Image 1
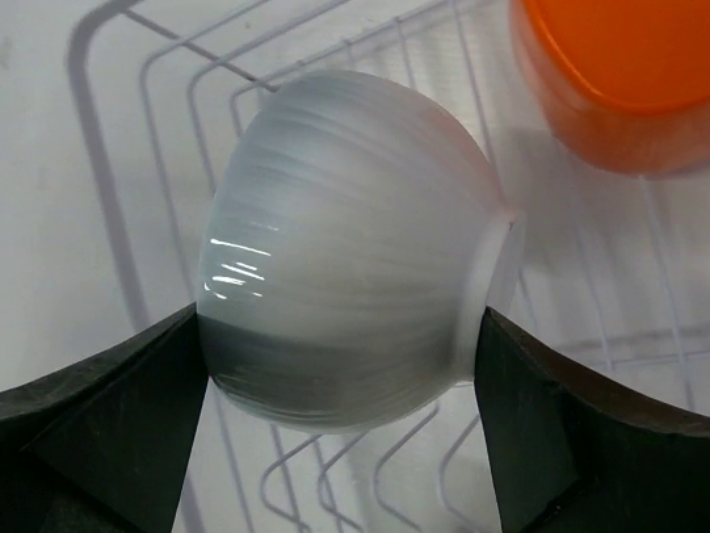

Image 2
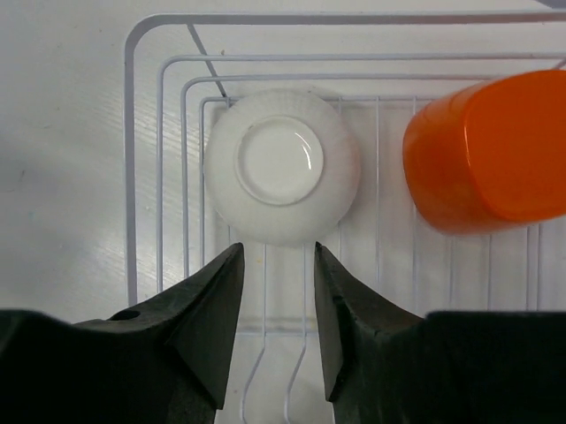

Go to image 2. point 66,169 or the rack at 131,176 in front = The rack at 131,176.
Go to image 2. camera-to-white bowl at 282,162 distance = 0.214 m.
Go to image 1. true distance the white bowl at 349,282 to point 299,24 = 0.240 m.
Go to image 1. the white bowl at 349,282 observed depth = 0.121 m.
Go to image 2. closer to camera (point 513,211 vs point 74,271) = Point 513,211.
